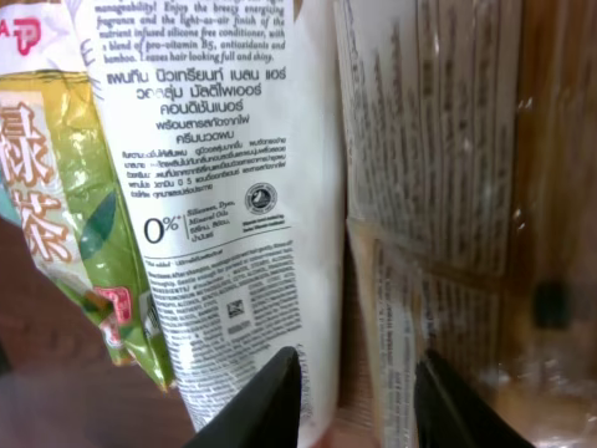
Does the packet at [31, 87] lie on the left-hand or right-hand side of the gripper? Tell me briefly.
Measured against the claw, the packet at [31, 87] lies left.
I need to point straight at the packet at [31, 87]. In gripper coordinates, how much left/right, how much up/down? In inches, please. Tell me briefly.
Go 3.3 in to the left and 2.4 in up.
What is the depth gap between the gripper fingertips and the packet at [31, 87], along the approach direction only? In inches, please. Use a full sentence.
In the pointing direction, the distance still to close between the jaws and the packet at [31, 87] is 1.4 in.
